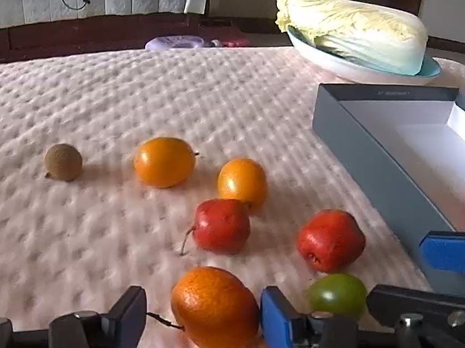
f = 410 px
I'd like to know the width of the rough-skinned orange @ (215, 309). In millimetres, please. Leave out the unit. 39
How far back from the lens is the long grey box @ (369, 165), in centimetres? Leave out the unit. 25.8
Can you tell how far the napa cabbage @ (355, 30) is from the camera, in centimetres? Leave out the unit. 42.5
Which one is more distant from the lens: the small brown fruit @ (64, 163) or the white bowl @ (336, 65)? white bowl
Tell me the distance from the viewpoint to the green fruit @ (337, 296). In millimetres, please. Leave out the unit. 178
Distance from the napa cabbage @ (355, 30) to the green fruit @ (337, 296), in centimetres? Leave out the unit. 36.7
